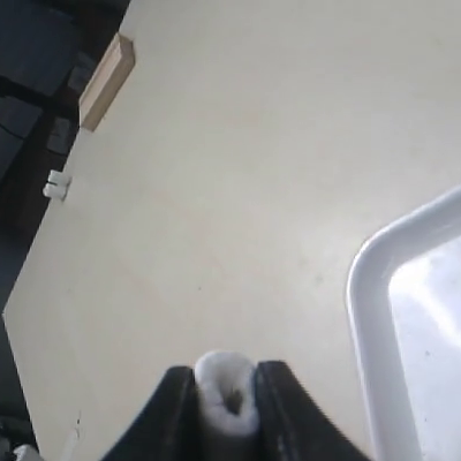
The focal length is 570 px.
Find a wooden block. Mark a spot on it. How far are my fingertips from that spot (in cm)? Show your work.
Where the fingertips would meet: pixel (229, 412), depth ≈ 12.0 cm
Wooden block: pixel (112, 72), depth ≈ 68.6 cm
Forward = object depth - fingertip depth = 68.6 - 12.0 = 56.6 cm
Right of the fingertips ≈ -13.3 cm
Down from the fingertips ≈ -25.1 cm
Straight-line distance = √(forward² + right² + down²) = √(56.6² + (-13.3)² + (-25.1)²) = 63.3 cm
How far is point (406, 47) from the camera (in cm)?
31.0
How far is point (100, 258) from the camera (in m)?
0.595
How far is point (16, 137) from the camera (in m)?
1.734
